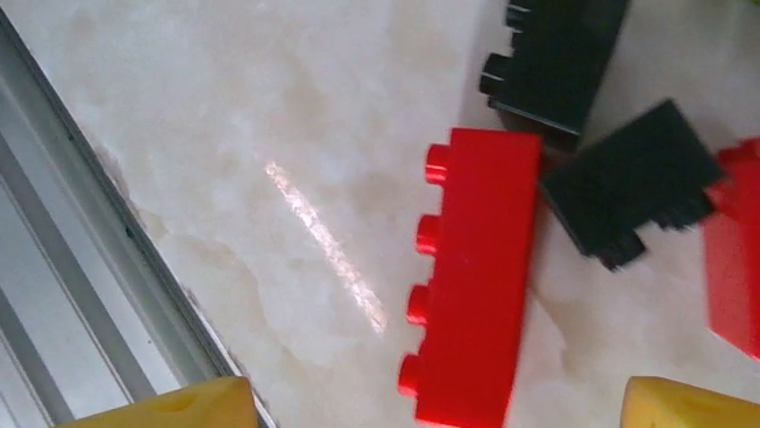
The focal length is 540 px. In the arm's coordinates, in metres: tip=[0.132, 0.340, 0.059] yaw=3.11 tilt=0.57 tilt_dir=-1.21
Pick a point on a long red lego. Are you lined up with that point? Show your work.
Long red lego: pixel (470, 278)
Spot straight below the gripper: (459, 378)
Error right in the image ≈ 0.002 m
Error up in the image ≈ 0.021 m
Image right, in the arm's axes = (cos(yaw), sin(yaw)) = (cos(3.11), sin(3.11)) = (-1.000, 0.032)
Image up, in the arm's axes = (-sin(yaw), cos(yaw)) = (-0.032, -1.000)
Move = error right · image right + error up · image up = 0.002 · (-1.000, 0.032) + 0.021 · (-0.032, -1.000) = (-0.003, -0.021) m
Target = tip + move = (0.132, 0.340) + (-0.003, -0.021) = (0.129, 0.319) m
Length of the move = √((-0.003)² + (-0.021)²) = 0.021 m
Lined up (within 0.02 m)? 0.021 ≥ 0.02, so no
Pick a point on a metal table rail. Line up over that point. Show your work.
Metal table rail: pixel (81, 222)
Spot straight below the gripper: (459, 378)
Error right in the image ≈ -0.128 m
Error up in the image ≈ 0.035 m
Image right, in the arm's axes = (cos(yaw), sin(yaw)) = (cos(3.11), sin(3.11)) = (-1.000, 0.032)
Image up, in the arm's axes = (-sin(yaw), cos(yaw)) = (-0.032, -1.000)
Move = error right · image right + error up · image up = -0.128 · (-1.000, 0.032) + 0.035 · (-0.032, -1.000) = (0.127, -0.039) m
Target = tip + move = (0.132, 0.340) + (0.127, -0.039) = (0.259, 0.301) m
Length of the move = √(0.127² + (-0.039)²) = 0.133 m
Already lined up (within 0.02 m)? 0.133 ≥ 0.02, so no
